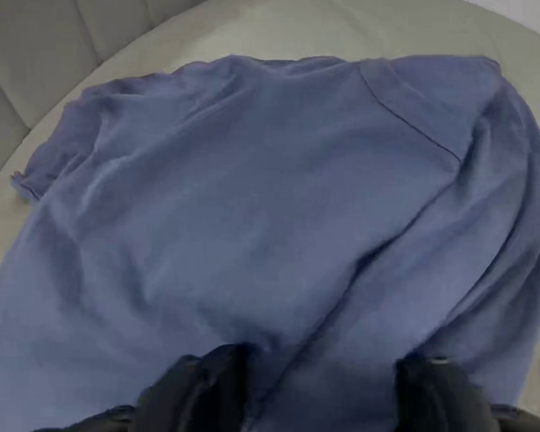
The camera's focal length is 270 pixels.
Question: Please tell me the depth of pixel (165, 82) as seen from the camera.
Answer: The camera is 0.273 meters from pixel (165, 82).

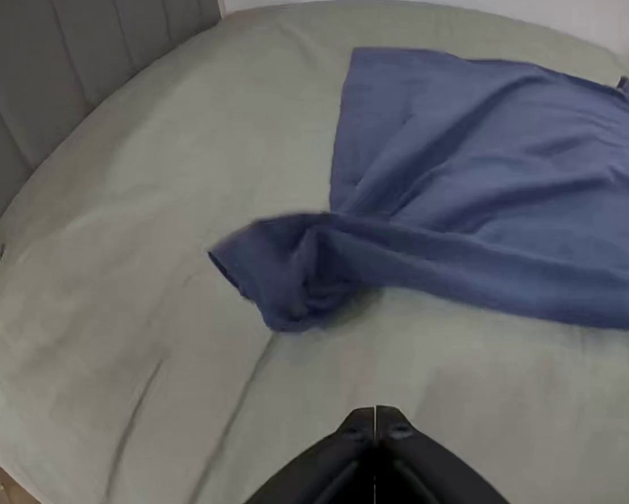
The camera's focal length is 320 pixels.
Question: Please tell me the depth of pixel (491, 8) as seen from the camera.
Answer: The camera is 0.704 meters from pixel (491, 8).

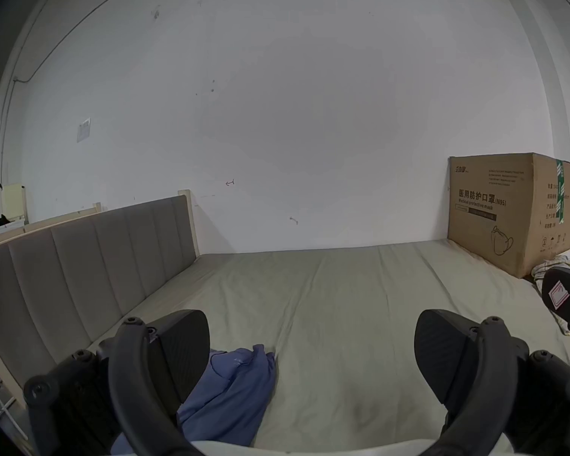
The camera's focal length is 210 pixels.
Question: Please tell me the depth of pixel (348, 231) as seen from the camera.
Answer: The camera is 1.105 meters from pixel (348, 231).

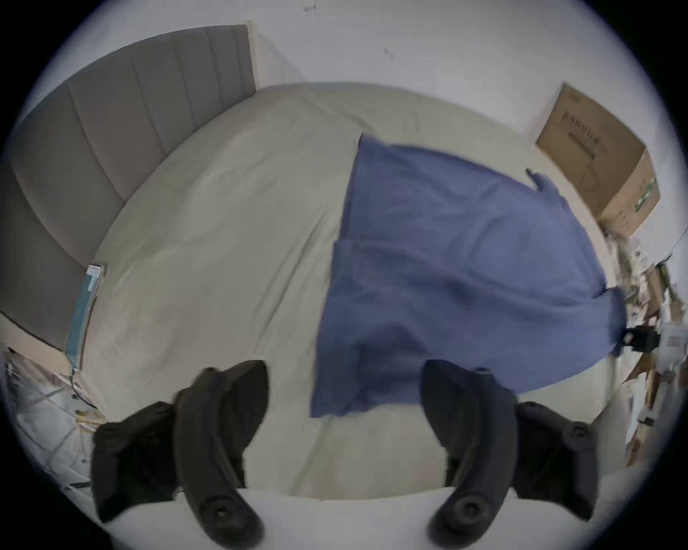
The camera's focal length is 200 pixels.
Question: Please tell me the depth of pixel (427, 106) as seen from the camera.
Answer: The camera is 0.498 meters from pixel (427, 106).

